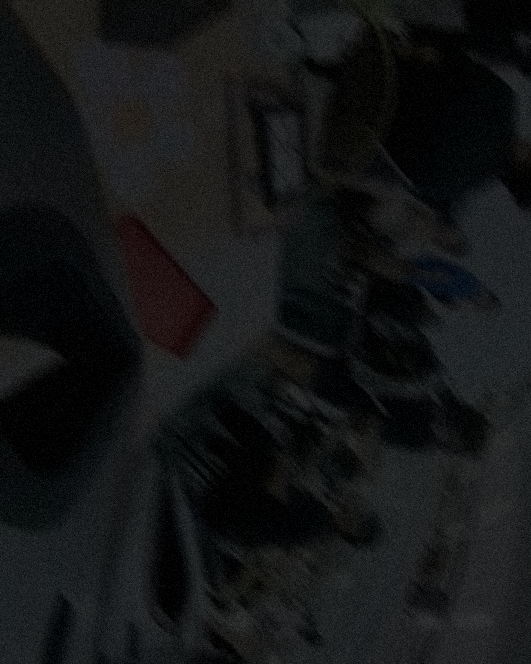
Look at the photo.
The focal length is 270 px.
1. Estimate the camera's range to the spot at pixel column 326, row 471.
About 2.72 metres.
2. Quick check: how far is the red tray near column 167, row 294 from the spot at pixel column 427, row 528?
About 5.11 metres.
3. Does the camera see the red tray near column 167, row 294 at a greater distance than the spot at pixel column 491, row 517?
No.
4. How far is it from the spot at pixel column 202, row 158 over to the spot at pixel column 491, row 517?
About 5.56 metres.
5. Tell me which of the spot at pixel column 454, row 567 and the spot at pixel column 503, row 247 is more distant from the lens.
The spot at pixel column 454, row 567.
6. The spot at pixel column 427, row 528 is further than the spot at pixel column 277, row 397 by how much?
About 0.94 metres.
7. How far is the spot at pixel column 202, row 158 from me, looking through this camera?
About 0.31 metres.
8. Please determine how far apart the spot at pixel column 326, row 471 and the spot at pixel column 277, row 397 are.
About 1.23 metres.
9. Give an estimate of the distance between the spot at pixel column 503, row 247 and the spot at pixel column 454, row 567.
About 4.72 metres.
